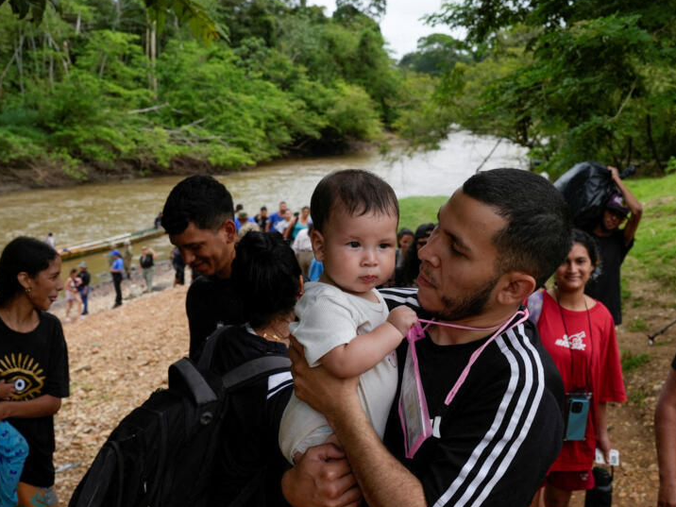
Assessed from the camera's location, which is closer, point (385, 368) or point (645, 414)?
point (385, 368)

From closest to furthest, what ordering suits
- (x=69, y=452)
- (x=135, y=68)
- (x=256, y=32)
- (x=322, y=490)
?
(x=322, y=490) → (x=69, y=452) → (x=135, y=68) → (x=256, y=32)

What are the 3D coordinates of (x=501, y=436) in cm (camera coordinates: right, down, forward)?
(37, 41, 121)

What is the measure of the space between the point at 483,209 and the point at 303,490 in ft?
2.81

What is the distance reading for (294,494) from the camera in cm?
147

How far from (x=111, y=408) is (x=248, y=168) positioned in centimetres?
3618

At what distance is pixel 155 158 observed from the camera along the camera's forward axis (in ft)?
124

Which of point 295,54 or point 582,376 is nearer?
point 582,376

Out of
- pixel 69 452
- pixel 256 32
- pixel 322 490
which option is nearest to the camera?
pixel 322 490

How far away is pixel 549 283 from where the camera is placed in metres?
9.54

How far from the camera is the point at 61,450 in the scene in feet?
19.6

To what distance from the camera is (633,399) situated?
17.2ft

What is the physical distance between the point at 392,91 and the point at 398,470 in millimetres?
56517

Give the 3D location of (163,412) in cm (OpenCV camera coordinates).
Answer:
(-53, 48, 172)

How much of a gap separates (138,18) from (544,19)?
45449 mm

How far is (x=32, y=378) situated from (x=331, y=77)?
171 feet

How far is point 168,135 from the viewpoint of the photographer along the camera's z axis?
38.2 metres

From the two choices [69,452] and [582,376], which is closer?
[582,376]

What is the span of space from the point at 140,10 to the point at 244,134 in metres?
13.1

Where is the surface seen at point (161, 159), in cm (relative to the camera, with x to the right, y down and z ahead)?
(-1111, -599, 3624)

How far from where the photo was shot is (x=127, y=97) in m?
40.0

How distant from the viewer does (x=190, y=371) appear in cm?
179

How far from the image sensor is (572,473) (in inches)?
117
